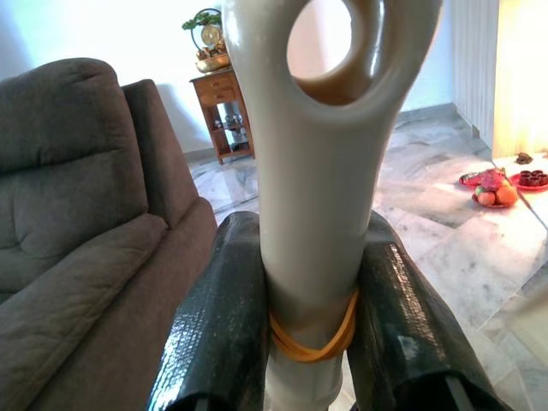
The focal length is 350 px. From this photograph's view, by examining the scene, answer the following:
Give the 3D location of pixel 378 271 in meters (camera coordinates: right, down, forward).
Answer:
(0.020, 0.013, 0.068)

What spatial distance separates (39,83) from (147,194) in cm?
34.4

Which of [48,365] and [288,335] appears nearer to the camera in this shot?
[288,335]

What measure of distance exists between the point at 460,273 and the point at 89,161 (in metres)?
1.167

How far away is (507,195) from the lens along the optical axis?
4.638 feet

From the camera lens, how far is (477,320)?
99.5 centimetres

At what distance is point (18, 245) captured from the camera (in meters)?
0.885

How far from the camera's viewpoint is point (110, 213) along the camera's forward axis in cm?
82.8

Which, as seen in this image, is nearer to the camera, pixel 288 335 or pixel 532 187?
pixel 288 335

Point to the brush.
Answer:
[318,170]

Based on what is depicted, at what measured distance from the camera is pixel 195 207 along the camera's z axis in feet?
3.412

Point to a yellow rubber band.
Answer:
(309,353)

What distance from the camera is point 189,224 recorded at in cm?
98.6

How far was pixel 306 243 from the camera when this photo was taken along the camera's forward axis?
0.061 meters

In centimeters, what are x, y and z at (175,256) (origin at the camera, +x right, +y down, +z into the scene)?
(-25.8, 13.4, 89.9)

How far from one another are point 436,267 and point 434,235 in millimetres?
199

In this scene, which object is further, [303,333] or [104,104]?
[104,104]

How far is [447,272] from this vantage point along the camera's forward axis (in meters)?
1.191

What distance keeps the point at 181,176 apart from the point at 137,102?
22.5 centimetres
